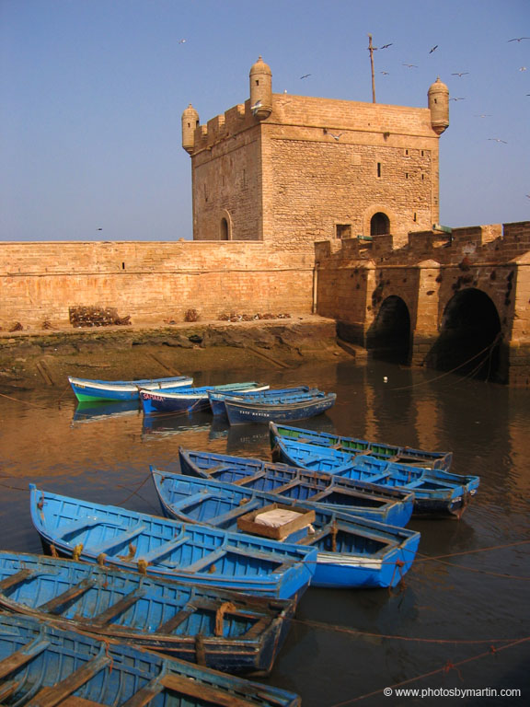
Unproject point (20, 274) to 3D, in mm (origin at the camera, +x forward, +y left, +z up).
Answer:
(23766, 9216, 2968)

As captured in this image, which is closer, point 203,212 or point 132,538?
point 132,538

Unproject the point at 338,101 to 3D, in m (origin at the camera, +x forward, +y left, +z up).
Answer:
(28.81, -3.35, 11.51)

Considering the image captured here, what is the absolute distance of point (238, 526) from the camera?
27.7ft

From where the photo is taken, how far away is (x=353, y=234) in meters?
30.0

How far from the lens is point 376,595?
805 centimetres

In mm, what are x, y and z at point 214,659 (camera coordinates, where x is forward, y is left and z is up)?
(6023, 479, -2925)

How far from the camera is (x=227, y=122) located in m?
30.0

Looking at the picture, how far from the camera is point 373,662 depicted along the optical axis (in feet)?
22.5

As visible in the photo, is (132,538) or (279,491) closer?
(132,538)

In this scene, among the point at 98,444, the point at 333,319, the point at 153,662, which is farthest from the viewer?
the point at 333,319

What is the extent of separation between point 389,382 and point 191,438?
8.26 meters

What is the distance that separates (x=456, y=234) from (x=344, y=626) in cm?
1665

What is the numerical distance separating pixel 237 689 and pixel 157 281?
72.3 feet

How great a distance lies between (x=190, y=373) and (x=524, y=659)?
678 inches

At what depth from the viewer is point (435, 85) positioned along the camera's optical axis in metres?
30.7

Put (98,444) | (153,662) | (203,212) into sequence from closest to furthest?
(153,662)
(98,444)
(203,212)

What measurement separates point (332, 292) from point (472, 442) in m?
14.3

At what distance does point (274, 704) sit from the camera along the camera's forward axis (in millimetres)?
5152

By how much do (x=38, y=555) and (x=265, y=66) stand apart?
2421 centimetres

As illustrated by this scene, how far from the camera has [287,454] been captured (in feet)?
39.2

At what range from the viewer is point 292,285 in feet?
94.5

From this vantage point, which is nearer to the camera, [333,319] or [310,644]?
[310,644]
